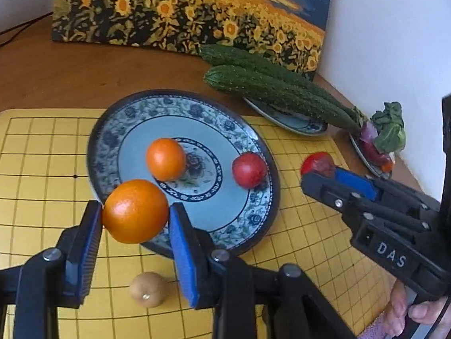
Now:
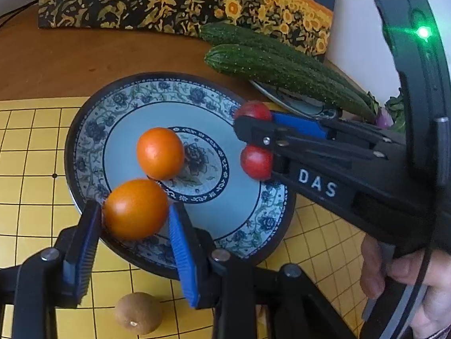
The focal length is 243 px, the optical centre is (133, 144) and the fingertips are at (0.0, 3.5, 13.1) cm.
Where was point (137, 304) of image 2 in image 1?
[149, 280]
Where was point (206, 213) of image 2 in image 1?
[202, 210]
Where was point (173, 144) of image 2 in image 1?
[176, 152]
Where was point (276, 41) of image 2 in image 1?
[269, 61]
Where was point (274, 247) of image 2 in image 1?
[260, 238]
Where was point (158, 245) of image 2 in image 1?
[164, 234]
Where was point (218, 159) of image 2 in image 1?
[214, 165]
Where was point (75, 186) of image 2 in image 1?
[96, 184]
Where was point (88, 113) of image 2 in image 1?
[104, 123]
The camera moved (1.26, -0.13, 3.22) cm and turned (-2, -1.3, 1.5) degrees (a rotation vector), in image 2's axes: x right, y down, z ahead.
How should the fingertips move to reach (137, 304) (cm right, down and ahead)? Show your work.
Same point in image 1: (149, 280)
Lens distortion: too large to triangulate
Depth by eye ≈ 10.0 cm
Right of the camera ≈ 0.2 cm
Down from the camera ≈ 7.8 cm
Offset = (right, down, depth) − fingertips = (0.2, 7.8, 10.0) − (0.0, 3.5, 13.1) = (0.2, 4.3, -3.1) cm
Would closing now pinch that exact spot? no
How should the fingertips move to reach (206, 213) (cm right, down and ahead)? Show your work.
Same point in image 1: (202, 210)
Lens distortion: too large to triangulate
Depth by eye ≈ 15.2 cm
Right of the camera ≈ 4.8 cm
Down from the camera ≈ 4.5 cm
Offset = (right, down, depth) − fingertips = (4.8, 4.5, 15.2) − (0.0, 3.5, 13.1) = (4.8, 1.0, 2.1) cm
Would closing now pinch that exact spot? no
